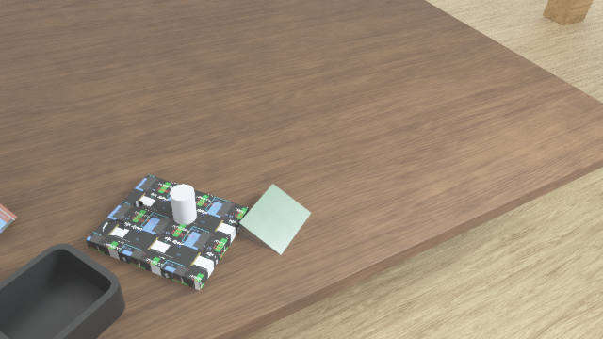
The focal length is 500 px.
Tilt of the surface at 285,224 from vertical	68 degrees
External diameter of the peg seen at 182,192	3 centimetres
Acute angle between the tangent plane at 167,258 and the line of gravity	90 degrees
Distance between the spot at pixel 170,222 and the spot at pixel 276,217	14 centimetres
